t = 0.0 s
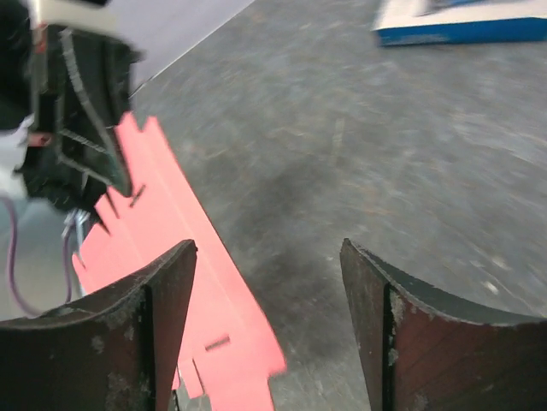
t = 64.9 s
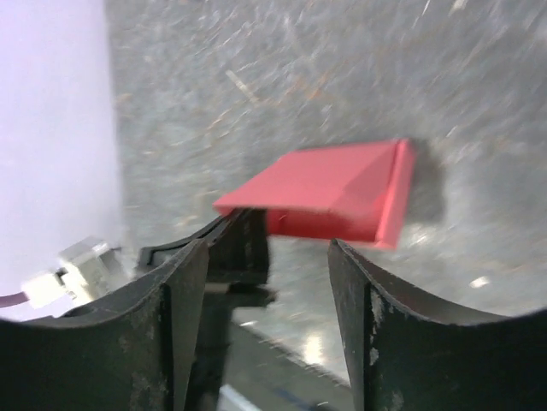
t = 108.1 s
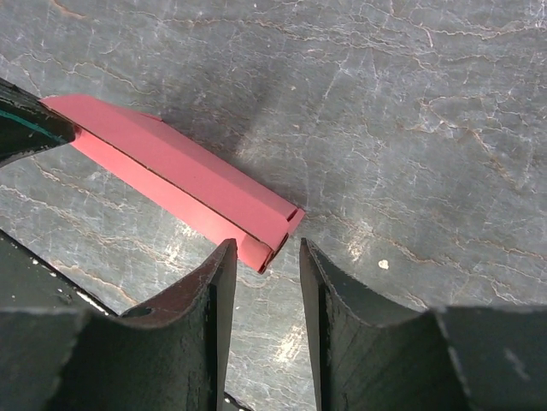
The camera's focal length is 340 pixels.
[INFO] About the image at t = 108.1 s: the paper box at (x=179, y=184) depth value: 15.5 centimeters
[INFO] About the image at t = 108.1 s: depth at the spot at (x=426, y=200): 22.2 centimeters
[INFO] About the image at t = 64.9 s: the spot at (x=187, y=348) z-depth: 11.1 centimeters
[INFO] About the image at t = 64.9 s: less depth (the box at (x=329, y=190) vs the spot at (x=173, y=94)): the box at (x=329, y=190)
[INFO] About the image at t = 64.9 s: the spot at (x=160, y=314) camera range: 8.4 centimeters
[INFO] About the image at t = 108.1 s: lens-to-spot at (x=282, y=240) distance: 15.7 centimeters
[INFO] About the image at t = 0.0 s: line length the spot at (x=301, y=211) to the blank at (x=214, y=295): 21.3 centimeters
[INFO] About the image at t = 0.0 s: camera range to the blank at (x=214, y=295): 21.5 centimeters
